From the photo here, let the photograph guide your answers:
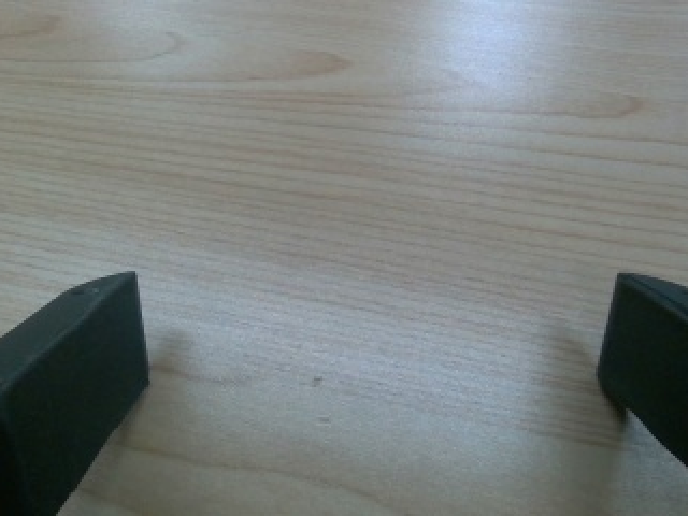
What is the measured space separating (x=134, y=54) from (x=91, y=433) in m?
0.116

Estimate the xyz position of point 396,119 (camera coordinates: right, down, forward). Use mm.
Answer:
(14, -38, 129)

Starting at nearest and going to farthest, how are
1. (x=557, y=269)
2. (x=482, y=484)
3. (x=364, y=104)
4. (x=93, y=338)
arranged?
(x=93, y=338), (x=482, y=484), (x=557, y=269), (x=364, y=104)

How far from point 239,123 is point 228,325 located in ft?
0.190

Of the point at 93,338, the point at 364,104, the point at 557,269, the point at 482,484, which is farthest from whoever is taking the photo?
the point at 364,104

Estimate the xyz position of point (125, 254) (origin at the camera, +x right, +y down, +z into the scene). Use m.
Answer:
(-0.052, -0.001, 0.109)

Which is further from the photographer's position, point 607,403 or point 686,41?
point 686,41

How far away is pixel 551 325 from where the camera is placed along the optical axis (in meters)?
0.103

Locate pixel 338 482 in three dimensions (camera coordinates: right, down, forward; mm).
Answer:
(-1, 43, 89)

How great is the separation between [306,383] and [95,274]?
0.056 meters

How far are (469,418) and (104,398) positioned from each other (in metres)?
0.067

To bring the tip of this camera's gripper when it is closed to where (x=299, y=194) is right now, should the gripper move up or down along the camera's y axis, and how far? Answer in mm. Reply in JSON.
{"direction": "up", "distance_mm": 22}

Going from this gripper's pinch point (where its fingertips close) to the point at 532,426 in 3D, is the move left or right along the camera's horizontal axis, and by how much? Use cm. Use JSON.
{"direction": "right", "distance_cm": 3.1}

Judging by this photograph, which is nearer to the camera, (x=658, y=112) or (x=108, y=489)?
(x=108, y=489)

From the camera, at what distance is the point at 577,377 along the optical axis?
0.098 m

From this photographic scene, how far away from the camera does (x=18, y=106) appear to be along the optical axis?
13.0 cm

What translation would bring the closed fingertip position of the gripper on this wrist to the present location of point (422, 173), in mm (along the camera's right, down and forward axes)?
(14, -28, 9)

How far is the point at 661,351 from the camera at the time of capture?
7.3 centimetres

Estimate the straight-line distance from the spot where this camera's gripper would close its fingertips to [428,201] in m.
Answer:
0.026

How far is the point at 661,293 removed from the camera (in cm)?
7.4

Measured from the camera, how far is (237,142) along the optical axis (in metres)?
0.125

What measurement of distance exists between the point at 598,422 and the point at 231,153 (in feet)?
0.345

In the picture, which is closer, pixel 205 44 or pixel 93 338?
pixel 93 338

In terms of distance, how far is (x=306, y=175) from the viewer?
120 mm

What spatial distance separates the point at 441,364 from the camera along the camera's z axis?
0.099 meters

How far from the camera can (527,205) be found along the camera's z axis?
4.61 inches

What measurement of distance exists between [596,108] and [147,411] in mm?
138
